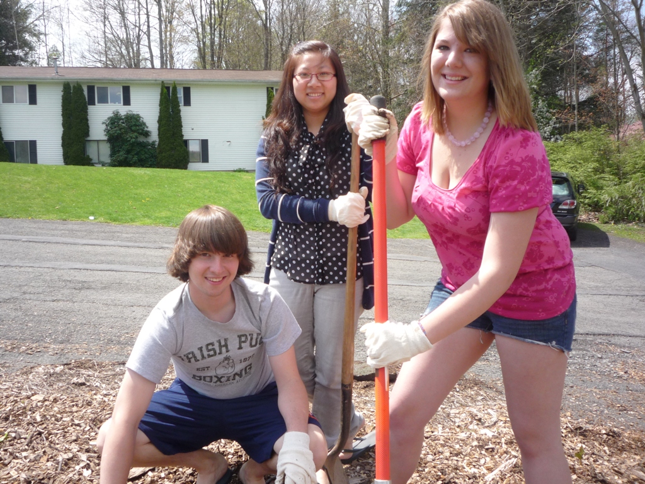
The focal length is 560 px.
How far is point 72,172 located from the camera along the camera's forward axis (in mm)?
18969

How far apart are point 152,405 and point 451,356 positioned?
1292 millimetres

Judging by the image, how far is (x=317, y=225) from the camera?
277 centimetres

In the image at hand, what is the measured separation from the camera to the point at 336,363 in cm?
281

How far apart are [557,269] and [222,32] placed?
38985 millimetres

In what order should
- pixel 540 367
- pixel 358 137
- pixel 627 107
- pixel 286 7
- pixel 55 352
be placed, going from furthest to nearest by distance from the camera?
pixel 286 7 → pixel 627 107 → pixel 55 352 → pixel 358 137 → pixel 540 367

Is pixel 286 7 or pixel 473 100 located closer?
pixel 473 100

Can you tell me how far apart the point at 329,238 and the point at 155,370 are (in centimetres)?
102

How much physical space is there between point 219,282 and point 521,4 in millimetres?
20462

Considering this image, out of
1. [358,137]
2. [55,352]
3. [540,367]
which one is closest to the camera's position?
[540,367]

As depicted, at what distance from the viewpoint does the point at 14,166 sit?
18.8 m

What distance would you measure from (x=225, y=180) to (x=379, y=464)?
18.3 metres

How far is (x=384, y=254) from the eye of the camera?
79.8 inches

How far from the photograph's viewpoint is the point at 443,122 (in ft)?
7.04

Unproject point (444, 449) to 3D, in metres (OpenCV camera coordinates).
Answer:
(0.66, 1.11, 3.02)

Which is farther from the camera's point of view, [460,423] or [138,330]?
[138,330]

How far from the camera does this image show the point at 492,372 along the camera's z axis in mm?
4363

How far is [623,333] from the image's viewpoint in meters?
5.85

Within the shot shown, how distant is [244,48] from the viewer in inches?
1471

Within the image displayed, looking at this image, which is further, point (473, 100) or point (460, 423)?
point (460, 423)

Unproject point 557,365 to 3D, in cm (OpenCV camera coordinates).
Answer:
(84, 44, 200)

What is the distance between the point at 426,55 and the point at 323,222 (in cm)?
92

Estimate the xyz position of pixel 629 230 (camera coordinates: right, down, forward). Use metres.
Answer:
(8.06, -0.31, 14.73)
